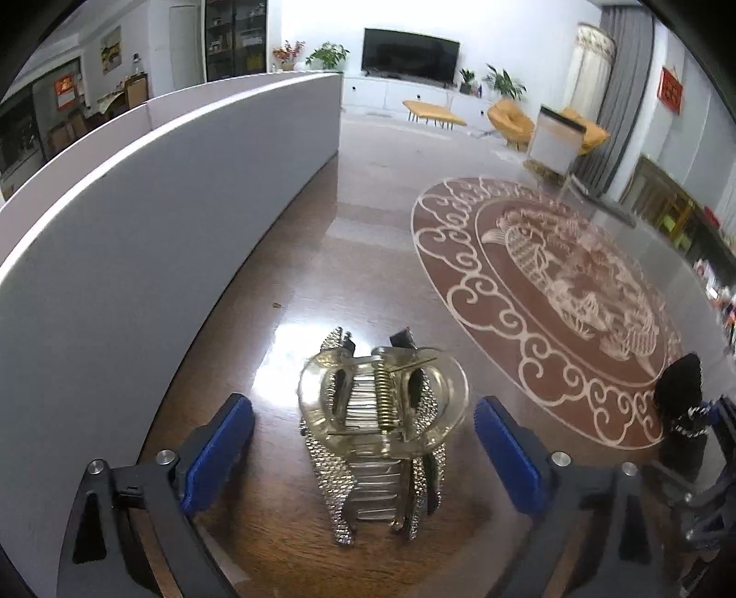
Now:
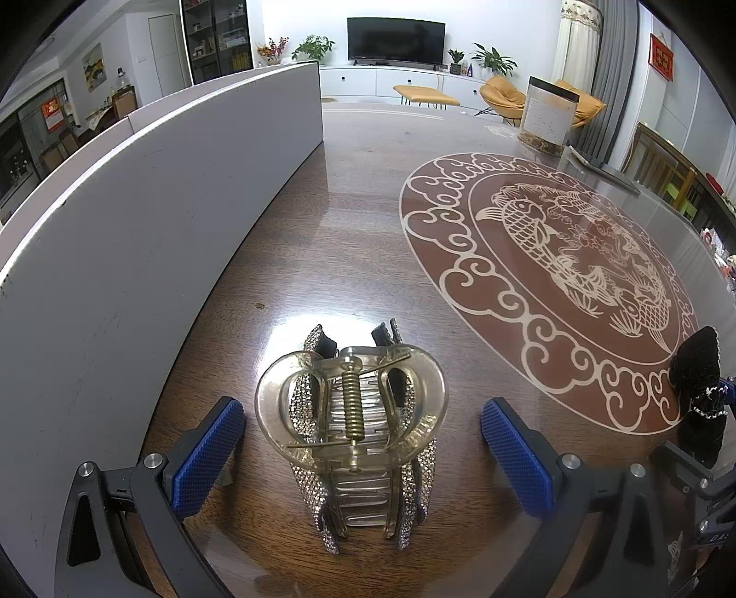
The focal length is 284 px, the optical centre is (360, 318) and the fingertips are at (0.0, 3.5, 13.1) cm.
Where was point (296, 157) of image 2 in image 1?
[313, 165]
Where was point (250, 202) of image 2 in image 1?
[269, 205]
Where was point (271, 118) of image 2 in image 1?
[297, 125]
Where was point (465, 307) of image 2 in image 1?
[469, 322]
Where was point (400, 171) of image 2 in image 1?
[412, 189]
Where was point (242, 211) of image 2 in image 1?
[261, 213]
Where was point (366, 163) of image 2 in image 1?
[379, 178]
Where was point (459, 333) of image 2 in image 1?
[463, 346]
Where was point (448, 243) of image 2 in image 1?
[456, 262]
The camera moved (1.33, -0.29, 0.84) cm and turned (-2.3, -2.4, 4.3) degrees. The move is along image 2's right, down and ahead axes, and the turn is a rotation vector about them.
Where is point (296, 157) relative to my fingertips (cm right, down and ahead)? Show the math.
Same point in image 1: (313, 165)
Lens distortion: too large to triangulate
Depth by eye: about 22.9 cm
Right of the camera: about -5.9 cm
Down from the camera: about -15.1 cm
Offset = (right, down, depth) - fingertips = (-5.9, -15.1, 22.9) - (0.0, 3.5, 13.1) = (-5.9, -18.6, 9.8) cm
Between the fingers? no
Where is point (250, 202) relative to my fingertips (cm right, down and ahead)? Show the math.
Same point in image 1: (269, 205)
Lens distortion: too large to triangulate
Depth by eye: about 17.5 cm
Right of the camera: about -7.6 cm
Down from the camera: about -8.1 cm
Offset = (right, down, depth) - fingertips = (-7.6, -8.1, 17.5) - (0.0, 3.5, 13.1) = (-7.6, -11.6, 4.4) cm
Between the fingers? no
